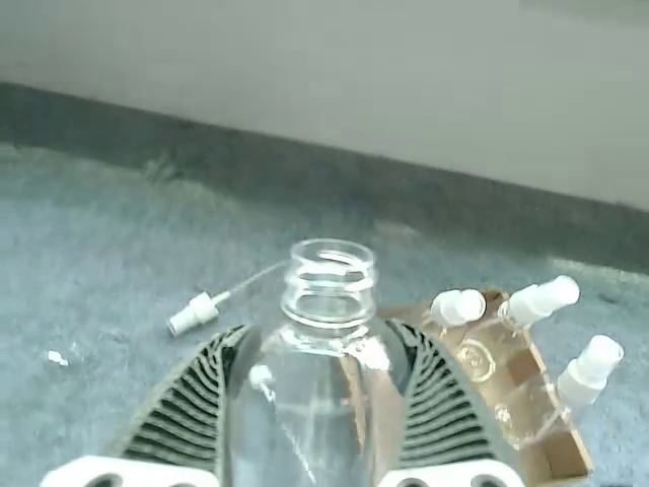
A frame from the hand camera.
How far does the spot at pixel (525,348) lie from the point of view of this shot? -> 0.376 m
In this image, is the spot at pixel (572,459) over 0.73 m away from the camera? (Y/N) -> N
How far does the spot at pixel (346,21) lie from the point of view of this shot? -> 0.414 m
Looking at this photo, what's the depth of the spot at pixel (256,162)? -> 0.520 m
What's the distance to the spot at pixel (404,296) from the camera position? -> 0.436 m
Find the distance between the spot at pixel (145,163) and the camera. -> 0.506 m
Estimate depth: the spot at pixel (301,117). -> 0.516 m
